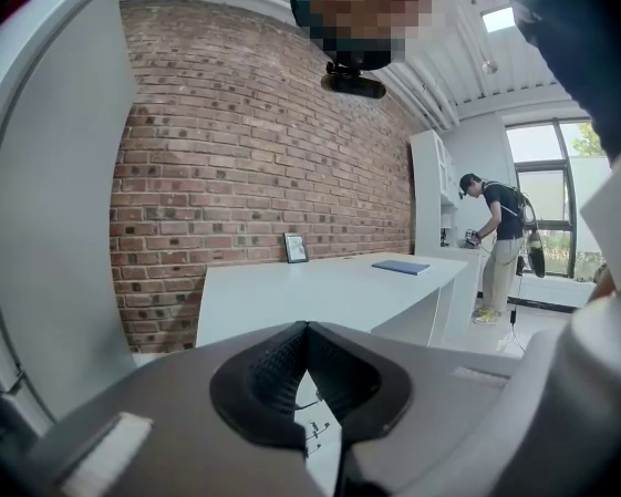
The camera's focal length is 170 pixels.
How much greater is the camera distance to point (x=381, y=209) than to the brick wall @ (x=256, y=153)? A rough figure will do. 0.5 m
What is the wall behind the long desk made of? Reddish-brown bricks
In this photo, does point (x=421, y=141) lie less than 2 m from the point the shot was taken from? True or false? True
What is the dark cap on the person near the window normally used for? Covering and shading the head
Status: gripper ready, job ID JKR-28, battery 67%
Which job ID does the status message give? The job ID is JKR-28.
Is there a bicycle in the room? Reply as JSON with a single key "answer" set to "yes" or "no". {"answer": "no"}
